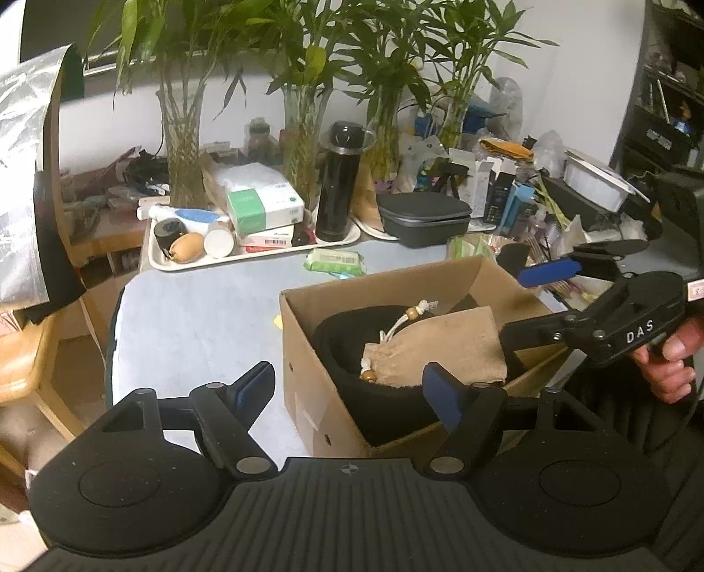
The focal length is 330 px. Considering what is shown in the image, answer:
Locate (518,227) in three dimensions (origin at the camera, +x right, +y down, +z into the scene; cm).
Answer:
(44.0, -17.0, 75.8)

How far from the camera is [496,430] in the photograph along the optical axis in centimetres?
7.3

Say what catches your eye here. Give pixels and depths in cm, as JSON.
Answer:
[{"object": "cardboard box", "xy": [308, 352], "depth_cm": 22.8}, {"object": "tan pouch", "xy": [440, 348], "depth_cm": 29.0}]

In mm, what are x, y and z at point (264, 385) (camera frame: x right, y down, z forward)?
(-34, 37, 124)

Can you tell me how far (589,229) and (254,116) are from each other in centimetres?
114.0

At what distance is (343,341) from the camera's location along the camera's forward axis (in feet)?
0.980

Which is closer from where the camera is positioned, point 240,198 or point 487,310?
point 487,310

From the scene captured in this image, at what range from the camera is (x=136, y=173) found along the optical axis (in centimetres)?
73.4

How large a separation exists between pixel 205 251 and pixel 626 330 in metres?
0.608

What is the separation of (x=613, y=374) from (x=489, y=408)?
33.4 cm

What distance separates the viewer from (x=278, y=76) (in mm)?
574

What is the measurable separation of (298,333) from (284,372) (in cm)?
9.1

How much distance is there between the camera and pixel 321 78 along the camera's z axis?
1.807 feet

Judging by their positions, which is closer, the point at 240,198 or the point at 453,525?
the point at 453,525

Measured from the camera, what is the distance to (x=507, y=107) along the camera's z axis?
48.94 inches

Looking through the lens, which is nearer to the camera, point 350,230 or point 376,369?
point 376,369

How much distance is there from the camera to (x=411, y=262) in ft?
2.154

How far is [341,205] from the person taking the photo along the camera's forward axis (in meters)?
0.623
